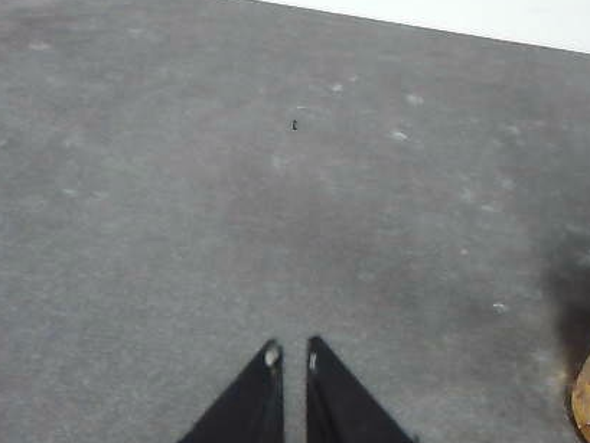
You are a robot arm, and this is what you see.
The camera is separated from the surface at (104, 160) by 0.402 m.
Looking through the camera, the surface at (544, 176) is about 0.465 m away.
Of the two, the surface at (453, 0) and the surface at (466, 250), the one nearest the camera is the surface at (466, 250).
